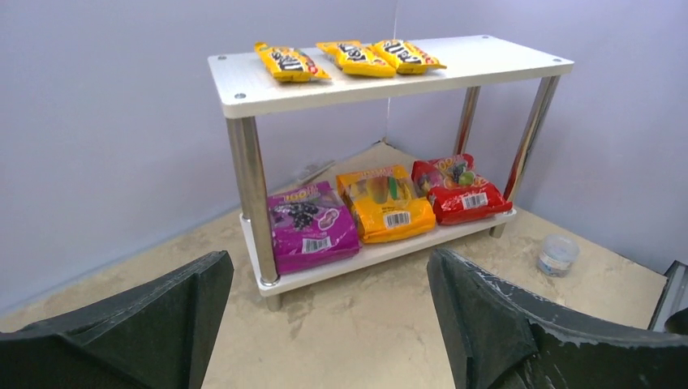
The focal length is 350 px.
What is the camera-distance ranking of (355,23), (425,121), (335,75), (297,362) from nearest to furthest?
(335,75) → (297,362) → (355,23) → (425,121)

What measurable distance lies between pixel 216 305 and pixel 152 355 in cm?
4.1

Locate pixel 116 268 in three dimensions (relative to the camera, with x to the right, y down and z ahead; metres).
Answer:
(-0.419, 0.128, 0.622)

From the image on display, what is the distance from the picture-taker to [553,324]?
69mm

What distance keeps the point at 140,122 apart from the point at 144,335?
2.015 feet

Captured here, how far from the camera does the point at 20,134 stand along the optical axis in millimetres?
489

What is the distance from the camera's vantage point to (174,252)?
2.158 ft

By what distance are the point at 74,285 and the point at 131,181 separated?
199mm

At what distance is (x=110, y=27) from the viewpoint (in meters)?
0.507

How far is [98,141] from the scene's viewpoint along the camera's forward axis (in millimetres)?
558

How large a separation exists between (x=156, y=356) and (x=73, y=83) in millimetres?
585

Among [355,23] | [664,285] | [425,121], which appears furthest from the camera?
[425,121]

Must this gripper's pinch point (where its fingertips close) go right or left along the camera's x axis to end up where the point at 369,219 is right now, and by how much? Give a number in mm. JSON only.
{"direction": "right", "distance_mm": 40}

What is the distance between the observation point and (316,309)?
561 mm

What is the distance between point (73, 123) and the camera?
526 millimetres

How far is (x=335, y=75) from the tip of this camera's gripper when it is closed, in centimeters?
32.4

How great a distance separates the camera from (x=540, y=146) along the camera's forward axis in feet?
2.452

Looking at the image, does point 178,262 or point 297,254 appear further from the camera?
point 178,262

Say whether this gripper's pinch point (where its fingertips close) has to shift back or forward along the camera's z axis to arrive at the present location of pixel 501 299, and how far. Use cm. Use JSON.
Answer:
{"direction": "back", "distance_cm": 6.0}

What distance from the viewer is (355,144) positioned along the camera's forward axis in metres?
1.008

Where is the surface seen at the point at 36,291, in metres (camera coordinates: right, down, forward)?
(-0.525, 0.157, 0.579)

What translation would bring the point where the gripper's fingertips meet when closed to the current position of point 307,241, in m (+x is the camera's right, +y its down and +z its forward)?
(-0.054, 0.042, 0.379)

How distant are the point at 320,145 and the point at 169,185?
0.381m

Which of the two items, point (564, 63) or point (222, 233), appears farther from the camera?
point (222, 233)

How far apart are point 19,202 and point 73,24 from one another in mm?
276

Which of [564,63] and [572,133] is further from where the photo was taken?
[572,133]

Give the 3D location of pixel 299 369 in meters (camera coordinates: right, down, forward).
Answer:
(-0.069, 0.239, 0.482)
